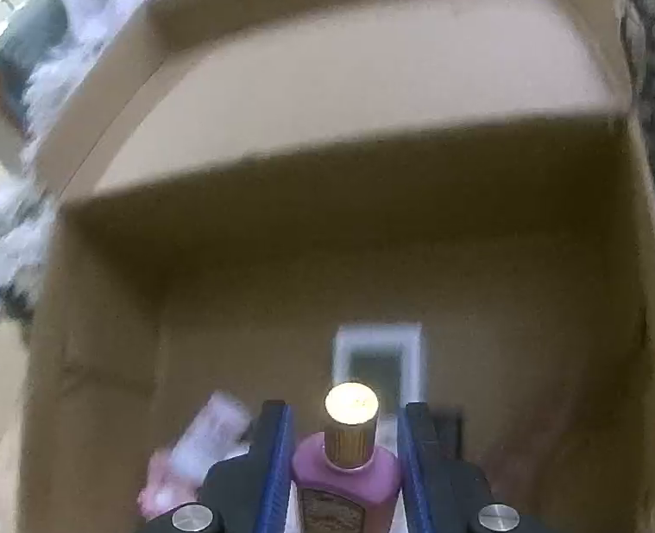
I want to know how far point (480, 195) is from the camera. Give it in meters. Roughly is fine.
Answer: 0.24 m from the camera.
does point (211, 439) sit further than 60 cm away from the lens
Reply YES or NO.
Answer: NO
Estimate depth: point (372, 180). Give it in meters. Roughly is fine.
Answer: That's 0.23 m.
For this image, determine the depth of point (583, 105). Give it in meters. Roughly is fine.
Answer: I'd estimate 0.18 m.
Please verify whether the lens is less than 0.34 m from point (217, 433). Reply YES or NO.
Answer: YES
